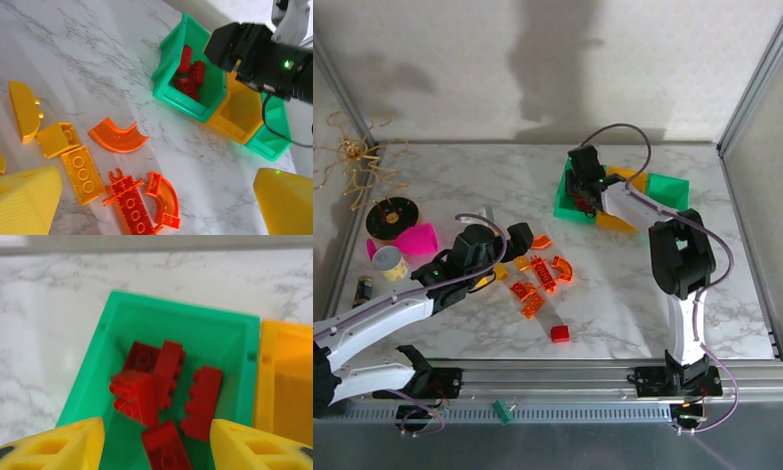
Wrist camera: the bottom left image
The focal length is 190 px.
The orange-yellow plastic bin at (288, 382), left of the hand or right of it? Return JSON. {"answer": "right"}
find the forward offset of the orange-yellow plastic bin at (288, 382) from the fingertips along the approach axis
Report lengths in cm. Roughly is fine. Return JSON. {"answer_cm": 10}
